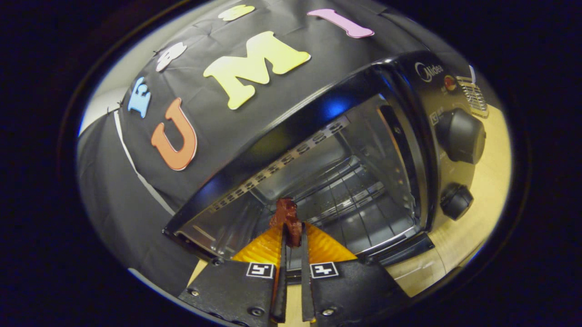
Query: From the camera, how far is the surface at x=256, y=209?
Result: About 31.6cm.
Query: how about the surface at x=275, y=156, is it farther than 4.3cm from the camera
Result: Yes.
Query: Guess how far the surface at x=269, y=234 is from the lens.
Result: About 10.8cm.
